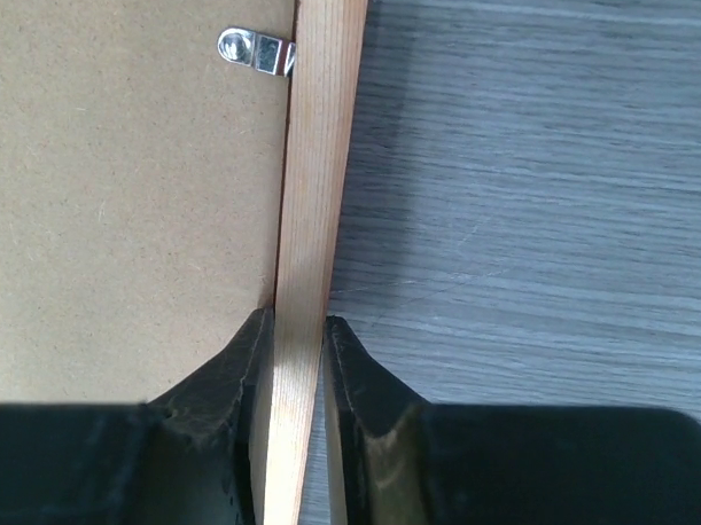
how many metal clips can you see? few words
Just one
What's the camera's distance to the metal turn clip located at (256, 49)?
~12.2 cm
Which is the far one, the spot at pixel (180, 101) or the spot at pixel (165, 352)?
the spot at pixel (165, 352)
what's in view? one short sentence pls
A brown board with a wooden edge strip and a metal clip, a grey wood-grain surface, and two dark gripper fingers.
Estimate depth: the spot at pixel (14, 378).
~17.4 cm
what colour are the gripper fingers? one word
Black
